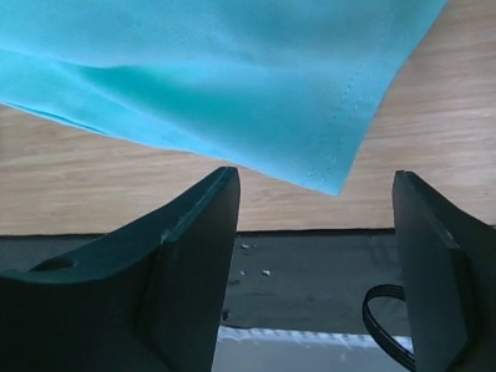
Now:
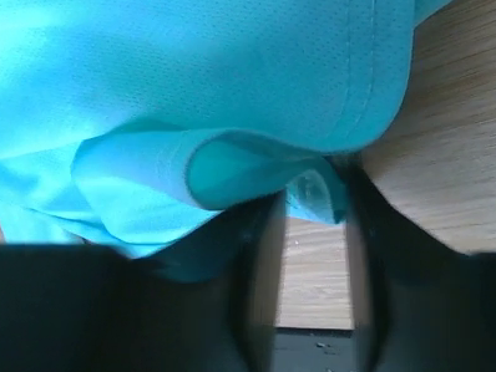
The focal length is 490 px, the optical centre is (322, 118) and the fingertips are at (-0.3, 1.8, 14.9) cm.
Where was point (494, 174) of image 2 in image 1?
[458, 93]
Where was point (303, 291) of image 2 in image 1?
[247, 194]
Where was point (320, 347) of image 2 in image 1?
[244, 249]
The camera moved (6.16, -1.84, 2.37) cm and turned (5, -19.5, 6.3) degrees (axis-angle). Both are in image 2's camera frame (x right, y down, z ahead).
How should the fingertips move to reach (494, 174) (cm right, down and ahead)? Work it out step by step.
Match in image 1: (458, 93)
Lens distortion: small
Corrected for the turn = (458, 93) rotated by (-5, 19.5, -6.3) degrees = (662, 108)
Parallax in x = 662 - 494 = 168 px
Pixels from centre = 662 - 322 = 340 px
Depth = (focal length * move right - pixels from centre * move ahead) / parallax = (490 * 6.16 - 340 * 2.37) / 168 = (3018.4 - 805.8) / 168 = 2212.6 / 168 = 13.2 cm
Right of the camera = (x - centre x) * depth / focal length = (494 - 322) * 13.2 / 490 = 4.6 cm
Down from the camera = (y - centre y) * depth / focal length = (174 - 118) * 13.2 / 490 = 1.5 cm
Offset = (right, down, depth) - fingertips = (4.6, 1.5, 13.2) - (-0.3, 1.8, 14.9) = (4.9, -0.3, -1.7) cm
Between the fingers? maybe
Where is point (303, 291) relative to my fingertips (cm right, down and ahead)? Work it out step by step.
Match in image 1: (247, 194)
Lens distortion: small
Corrected for the turn = (247, 194) rotated by (-5, 19.5, -6.3) degrees = (427, 238)
Parallax in x = 427 - 303 = 124 px
Pixels from centre = 427 - 322 = 105 px
Depth = (focal length * move right - pixels from centre * move ahead) / parallax = (490 * 6.16 - 105 * 2.37) / 124 = (3018.4 - 248.85) / 124 = 2769.55 / 124 = 22.3 cm
Right of the camera = (x - centre x) * depth / focal length = (303 - 322) * 22.3 / 490 = -0.9 cm
Down from the camera = (y - centre y) * depth / focal length = (291 - 118) * 22.3 / 490 = 7.9 cm
Offset = (right, down, depth) - fingertips = (-0.9, 7.9, 22.3) - (-0.3, 1.8, 14.9) = (-0.6, 6.1, 7.4) cm
Between the fingers? no
